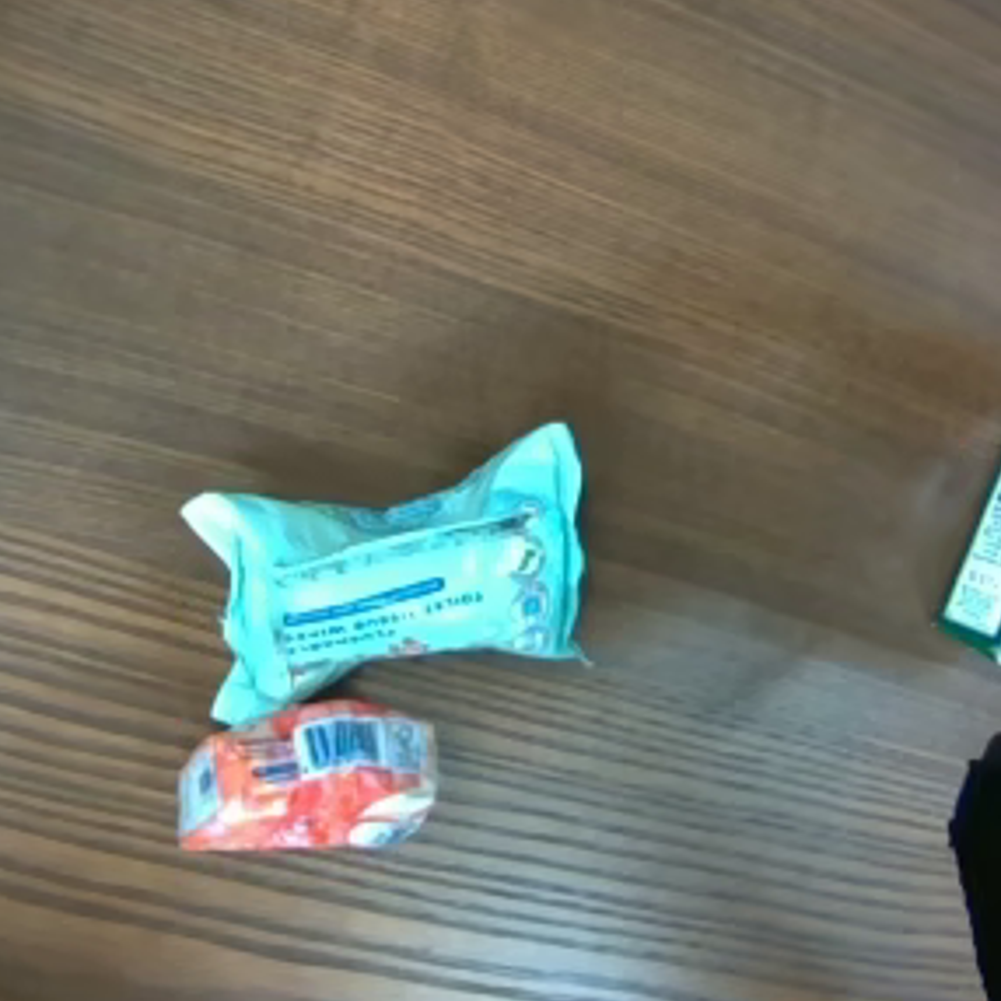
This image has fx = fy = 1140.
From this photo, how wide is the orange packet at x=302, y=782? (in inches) About 1.6 in
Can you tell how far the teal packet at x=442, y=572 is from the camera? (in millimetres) About 336 mm
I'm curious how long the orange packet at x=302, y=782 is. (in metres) About 0.073 m
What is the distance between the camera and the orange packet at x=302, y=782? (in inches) About 12.9 in
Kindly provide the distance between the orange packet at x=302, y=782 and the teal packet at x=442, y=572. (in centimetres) About 7.3 cm
